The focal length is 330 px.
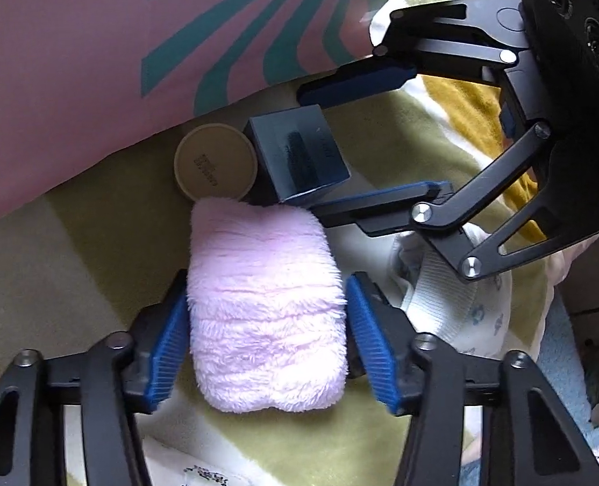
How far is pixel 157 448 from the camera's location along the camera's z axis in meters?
0.102

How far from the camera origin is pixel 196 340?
0.334ft

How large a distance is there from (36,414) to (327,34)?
7.80 inches

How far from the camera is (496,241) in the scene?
10.5 centimetres

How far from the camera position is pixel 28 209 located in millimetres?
106

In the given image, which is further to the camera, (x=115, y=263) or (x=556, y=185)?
(x=115, y=263)

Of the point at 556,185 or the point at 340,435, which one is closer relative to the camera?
the point at 556,185

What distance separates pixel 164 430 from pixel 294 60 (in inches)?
7.15

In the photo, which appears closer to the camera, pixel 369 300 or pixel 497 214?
pixel 369 300

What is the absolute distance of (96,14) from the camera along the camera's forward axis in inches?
2.18

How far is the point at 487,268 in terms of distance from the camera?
106 mm

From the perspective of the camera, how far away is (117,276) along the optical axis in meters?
0.119

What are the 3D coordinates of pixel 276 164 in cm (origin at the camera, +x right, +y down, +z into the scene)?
(-0.9, -3.1, 12.7)

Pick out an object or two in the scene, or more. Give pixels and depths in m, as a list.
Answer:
- blanket [21, 296]: 0.099 m
- round tan lid [214, 161]: 0.125 m
- blue box [300, 159]: 0.131 m
- folded fluffy pink towel [265, 317]: 0.100 m

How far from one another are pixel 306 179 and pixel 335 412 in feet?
0.339

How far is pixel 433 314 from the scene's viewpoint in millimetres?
133

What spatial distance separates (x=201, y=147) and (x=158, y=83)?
0.102 ft

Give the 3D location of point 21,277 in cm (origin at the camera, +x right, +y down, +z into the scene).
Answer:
(-11.2, 1.9, 10.0)
